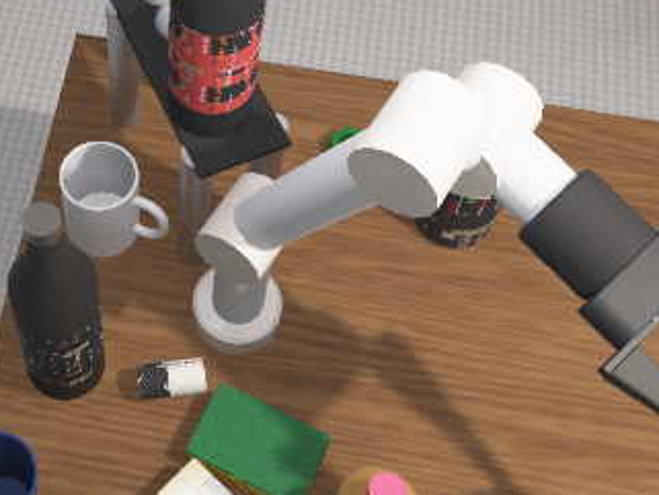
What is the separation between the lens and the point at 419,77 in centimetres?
79.9

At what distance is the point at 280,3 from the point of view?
7.369 feet

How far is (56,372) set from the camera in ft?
3.527

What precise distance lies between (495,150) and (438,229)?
0.398 m

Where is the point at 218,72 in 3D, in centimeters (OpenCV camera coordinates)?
(-8.8, -14.0, 96.6)

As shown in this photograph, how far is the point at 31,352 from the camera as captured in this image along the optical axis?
1.047 meters

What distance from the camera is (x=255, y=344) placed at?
1.169m

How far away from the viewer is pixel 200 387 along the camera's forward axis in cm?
114.0

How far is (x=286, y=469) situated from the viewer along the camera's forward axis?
1.112 m

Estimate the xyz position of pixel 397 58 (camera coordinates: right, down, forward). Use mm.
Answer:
(122, -343, 2221)

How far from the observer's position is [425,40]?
7.372 ft
